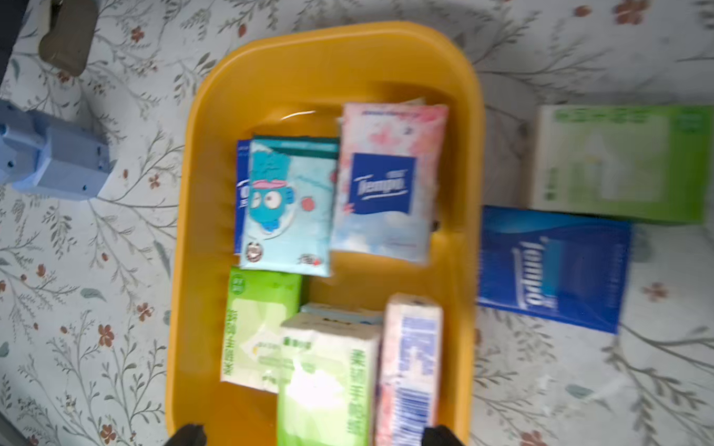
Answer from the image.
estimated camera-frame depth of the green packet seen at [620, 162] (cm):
19
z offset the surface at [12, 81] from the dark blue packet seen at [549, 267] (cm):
13
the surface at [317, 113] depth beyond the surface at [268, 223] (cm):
6
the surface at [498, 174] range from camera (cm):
23
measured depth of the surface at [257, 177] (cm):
20
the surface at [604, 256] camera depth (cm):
19
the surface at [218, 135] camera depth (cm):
22
